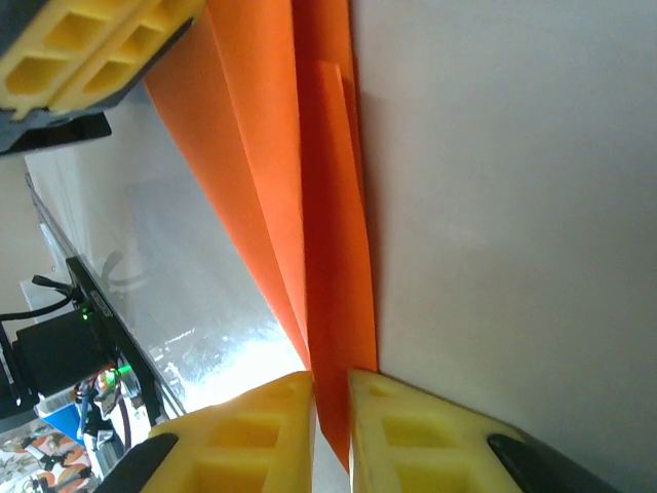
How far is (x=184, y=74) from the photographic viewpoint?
109 millimetres

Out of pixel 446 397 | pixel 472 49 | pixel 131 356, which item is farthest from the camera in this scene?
pixel 131 356

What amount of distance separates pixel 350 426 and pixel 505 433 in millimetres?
35

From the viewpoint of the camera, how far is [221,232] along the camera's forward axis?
129 millimetres

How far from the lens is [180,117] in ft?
0.390

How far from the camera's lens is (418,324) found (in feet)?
0.247

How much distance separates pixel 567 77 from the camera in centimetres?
4.5

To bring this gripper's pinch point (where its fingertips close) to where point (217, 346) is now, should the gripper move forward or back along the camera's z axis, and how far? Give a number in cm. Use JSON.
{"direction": "forward", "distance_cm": 7.3}

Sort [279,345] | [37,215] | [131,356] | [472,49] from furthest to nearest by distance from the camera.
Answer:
1. [37,215]
2. [131,356]
3. [279,345]
4. [472,49]

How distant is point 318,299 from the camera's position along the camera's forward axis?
0.085m

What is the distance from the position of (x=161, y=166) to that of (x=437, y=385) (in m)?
0.124

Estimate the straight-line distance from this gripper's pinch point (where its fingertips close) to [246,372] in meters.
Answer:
0.065

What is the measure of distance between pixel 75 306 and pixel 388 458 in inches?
17.29

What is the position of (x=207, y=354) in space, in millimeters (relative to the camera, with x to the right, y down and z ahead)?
(-53, 48, 179)

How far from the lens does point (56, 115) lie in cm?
8.8

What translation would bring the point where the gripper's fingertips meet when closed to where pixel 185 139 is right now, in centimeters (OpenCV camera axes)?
(-4.4, -6.6, 2.7)

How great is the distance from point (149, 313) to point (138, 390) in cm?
11.3

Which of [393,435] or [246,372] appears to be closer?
[393,435]

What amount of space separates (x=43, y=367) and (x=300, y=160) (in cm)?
34.9

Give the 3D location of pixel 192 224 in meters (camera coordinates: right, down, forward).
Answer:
(-0.048, -0.008, 0.145)

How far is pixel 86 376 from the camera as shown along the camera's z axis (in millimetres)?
344

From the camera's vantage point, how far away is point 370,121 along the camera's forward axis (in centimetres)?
6.8

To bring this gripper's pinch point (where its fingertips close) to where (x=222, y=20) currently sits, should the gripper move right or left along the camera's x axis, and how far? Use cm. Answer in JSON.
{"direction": "left", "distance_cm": 2.3}

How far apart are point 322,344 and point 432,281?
30 millimetres

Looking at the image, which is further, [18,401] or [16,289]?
[16,289]

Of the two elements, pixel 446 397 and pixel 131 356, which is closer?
pixel 446 397

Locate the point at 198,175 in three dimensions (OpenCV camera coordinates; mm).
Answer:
(-38, -22, 121)
